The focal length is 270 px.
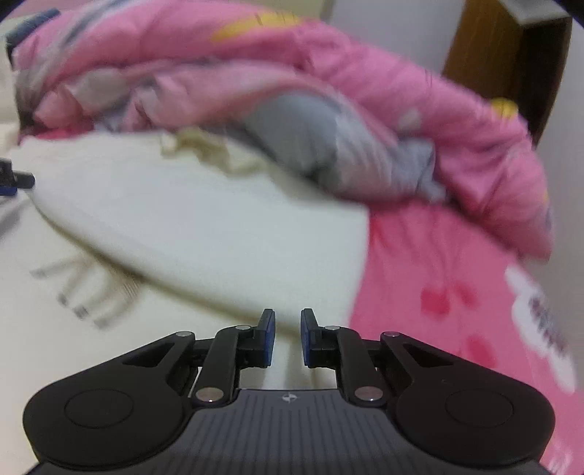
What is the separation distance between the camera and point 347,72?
35.8 cm

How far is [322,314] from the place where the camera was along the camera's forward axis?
19.2cm

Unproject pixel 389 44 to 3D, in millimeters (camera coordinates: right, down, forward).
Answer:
(772, -1610, 1575)

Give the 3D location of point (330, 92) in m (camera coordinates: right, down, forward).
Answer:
(0.046, -0.182, 0.275)

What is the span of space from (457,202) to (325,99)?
0.359 metres

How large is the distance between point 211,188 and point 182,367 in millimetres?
254

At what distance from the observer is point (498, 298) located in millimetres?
296

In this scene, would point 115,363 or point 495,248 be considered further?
point 495,248

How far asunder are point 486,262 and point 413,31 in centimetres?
209.7

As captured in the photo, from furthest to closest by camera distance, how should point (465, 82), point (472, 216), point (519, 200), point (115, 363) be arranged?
point (465, 82) > point (472, 216) > point (519, 200) > point (115, 363)

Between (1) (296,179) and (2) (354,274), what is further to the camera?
(1) (296,179)

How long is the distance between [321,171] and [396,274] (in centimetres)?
14.7

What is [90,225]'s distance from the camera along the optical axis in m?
0.202

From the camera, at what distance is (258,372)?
0.482ft

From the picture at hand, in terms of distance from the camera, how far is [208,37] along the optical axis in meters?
0.315

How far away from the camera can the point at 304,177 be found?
1.107 ft

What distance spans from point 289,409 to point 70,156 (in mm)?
431

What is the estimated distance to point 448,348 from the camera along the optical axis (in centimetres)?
21.4

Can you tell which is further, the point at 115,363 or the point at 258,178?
the point at 258,178

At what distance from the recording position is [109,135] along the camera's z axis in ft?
1.111

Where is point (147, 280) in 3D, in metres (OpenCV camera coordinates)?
(-0.104, 0.021, 0.180)

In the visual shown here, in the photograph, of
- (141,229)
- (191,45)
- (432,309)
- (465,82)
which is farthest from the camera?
(465,82)

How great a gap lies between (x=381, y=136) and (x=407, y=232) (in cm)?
13.5
